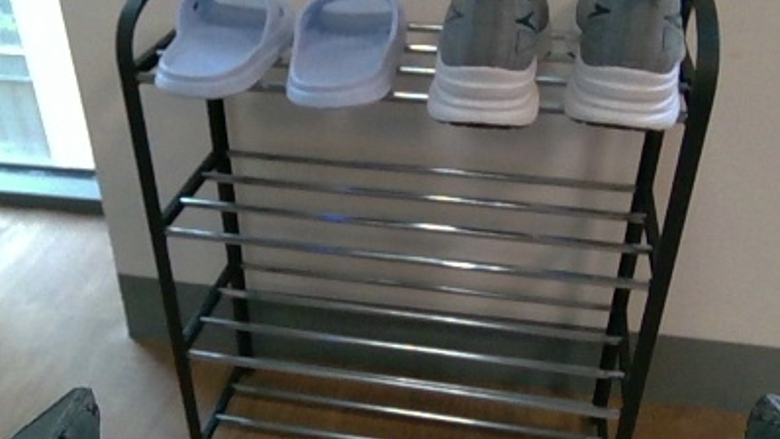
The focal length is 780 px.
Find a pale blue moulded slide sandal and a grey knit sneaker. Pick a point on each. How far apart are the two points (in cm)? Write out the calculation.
Pale blue moulded slide sandal: pixel (234, 26), depth: about 71.1 cm
Grey knit sneaker: pixel (496, 34), depth: about 57.4 cm
Difference in the image plane: about 21.9 cm
Depth difference = 71.1 - 57.4 = 13.7 cm
Distance = sqrt(difference in the image plane^2 + depth difference^2) = sqrt(21.9^2 + 13.7^2) = 25.8 cm
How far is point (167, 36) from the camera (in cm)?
73.3
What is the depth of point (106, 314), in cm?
127.4
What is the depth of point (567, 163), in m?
0.804
